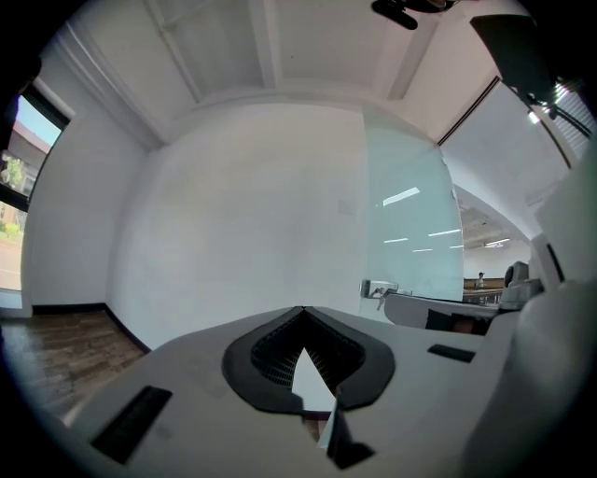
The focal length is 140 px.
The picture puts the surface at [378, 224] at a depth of 27 inches.
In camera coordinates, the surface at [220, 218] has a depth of 31 inches.
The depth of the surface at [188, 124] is 41 inches.
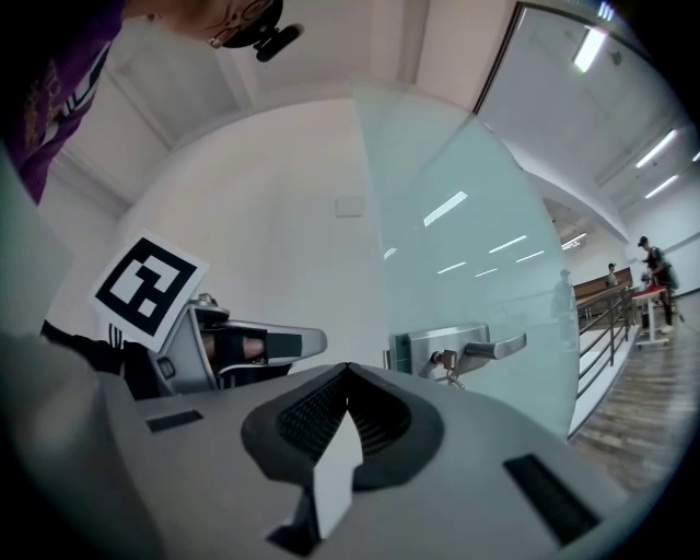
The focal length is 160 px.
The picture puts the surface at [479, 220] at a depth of 15 inches.
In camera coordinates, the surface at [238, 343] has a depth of 4 inches.
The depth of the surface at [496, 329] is 11 inches.
